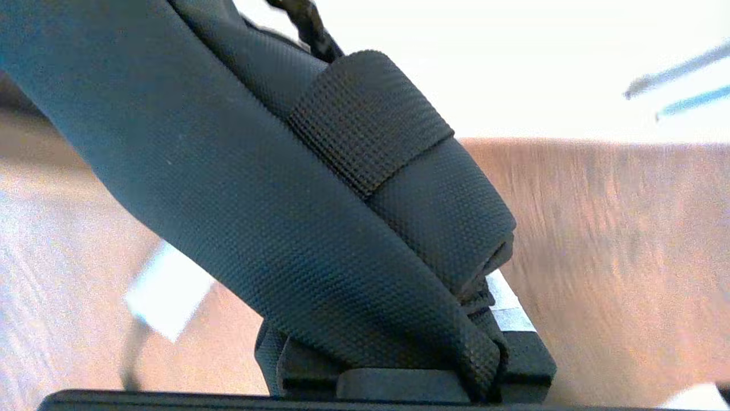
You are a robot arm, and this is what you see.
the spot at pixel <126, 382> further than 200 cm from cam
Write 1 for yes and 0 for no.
0
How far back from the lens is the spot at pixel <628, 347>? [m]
I'd estimate 0.842 m.
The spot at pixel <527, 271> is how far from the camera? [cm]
Looks like 82.7 cm.
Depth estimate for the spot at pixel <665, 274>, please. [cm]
It's roughly 85.0 cm from the lens.
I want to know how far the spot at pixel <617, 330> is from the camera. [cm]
That's 84.1 cm.
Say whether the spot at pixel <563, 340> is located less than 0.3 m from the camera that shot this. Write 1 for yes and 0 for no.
0
